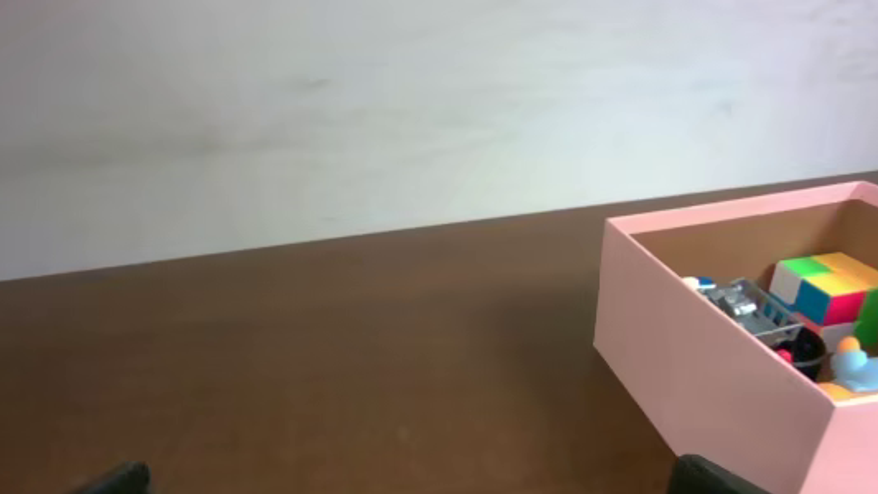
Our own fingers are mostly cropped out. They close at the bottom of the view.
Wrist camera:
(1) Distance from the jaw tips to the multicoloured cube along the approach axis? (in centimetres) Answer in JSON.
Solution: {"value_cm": 24.1}
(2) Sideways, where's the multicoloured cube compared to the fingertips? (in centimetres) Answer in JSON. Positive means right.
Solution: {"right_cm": 27.4}
